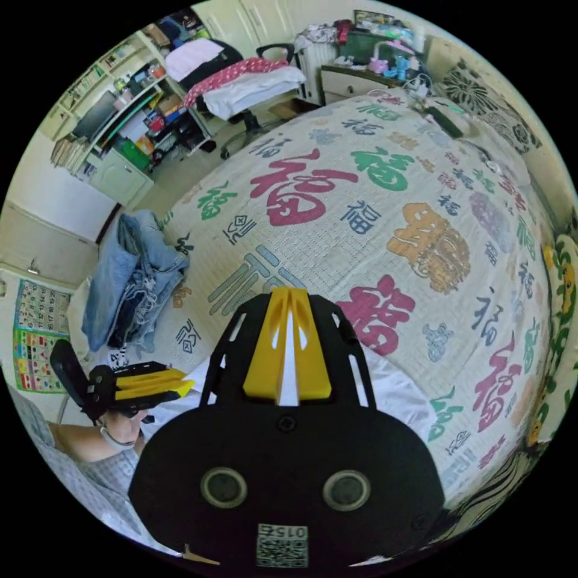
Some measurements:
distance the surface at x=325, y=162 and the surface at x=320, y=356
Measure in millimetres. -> Somewhere around 384 millimetres.
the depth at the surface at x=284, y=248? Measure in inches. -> The camera is 10.9 inches from the surface at x=284, y=248.
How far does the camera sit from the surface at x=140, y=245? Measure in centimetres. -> 25.9 centimetres, roughly.
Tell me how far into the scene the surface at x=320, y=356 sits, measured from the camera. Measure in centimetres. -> That's 7.1 centimetres.
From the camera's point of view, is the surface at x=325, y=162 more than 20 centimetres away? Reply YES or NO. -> YES.
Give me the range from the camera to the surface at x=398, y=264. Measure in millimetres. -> Roughly 233 millimetres from the viewpoint.
